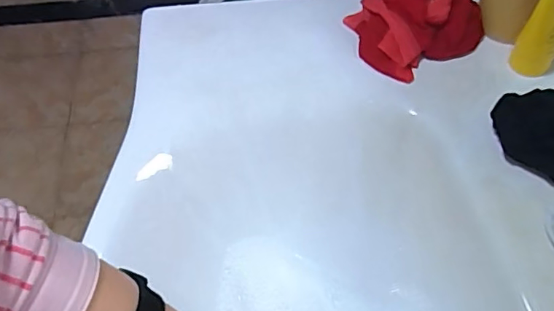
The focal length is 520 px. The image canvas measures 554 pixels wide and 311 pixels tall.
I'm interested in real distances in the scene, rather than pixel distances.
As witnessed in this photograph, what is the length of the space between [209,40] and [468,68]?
269mm

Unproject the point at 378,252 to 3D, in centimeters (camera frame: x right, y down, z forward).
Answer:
(9.9, 9.4, 51.5)

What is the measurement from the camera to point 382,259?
0.51 metres

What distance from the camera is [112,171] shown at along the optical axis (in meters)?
0.48

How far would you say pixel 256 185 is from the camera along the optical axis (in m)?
0.52

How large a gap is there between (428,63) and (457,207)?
15.2 cm

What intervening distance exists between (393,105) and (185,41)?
228 mm

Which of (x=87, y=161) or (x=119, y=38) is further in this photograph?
(x=119, y=38)

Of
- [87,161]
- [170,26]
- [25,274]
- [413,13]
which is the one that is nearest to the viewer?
[25,274]

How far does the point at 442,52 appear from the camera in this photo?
53.4cm

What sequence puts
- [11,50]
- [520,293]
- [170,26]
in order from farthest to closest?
1. [11,50]
2. [170,26]
3. [520,293]

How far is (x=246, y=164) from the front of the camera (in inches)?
20.38

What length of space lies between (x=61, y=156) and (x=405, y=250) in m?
1.26

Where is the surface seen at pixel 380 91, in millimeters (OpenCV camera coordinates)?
(104, -65, 530)

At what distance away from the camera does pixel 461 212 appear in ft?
1.59

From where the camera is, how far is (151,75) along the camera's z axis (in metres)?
0.53

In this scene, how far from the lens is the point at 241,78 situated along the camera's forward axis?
1.758ft

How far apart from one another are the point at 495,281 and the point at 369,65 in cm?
23.5

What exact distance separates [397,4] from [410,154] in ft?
0.49

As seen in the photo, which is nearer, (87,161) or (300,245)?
(300,245)

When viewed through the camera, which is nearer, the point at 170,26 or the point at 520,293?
the point at 520,293

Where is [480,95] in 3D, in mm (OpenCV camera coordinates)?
(199, -59, 514)

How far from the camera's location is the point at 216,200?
20.10 inches
